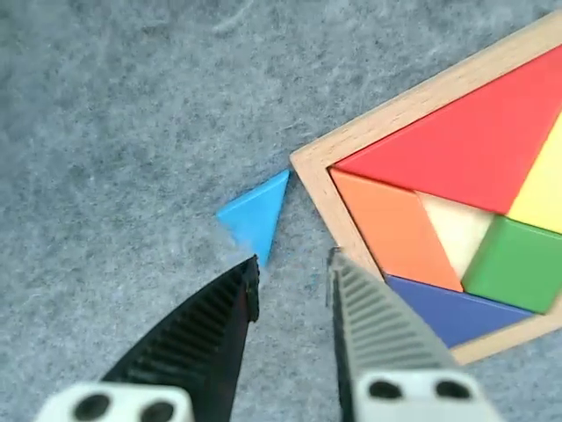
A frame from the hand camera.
* **point x=198, y=352 camera depth:** 90 millimeters.
* **point x=396, y=190 to the small blue triangle at x=256, y=215 dist:** 56 millimeters.
* **the small blue triangle at x=256, y=215 distance to camera:** 162 millimeters.
* **depth reading for point x=468, y=101:** 139 millimeters.
* **depth gap point x=143, y=286 vs point x=212, y=58:** 36 millimeters.
* **Euclidean distance point x=198, y=352 to point x=468, y=101:** 120 millimeters.
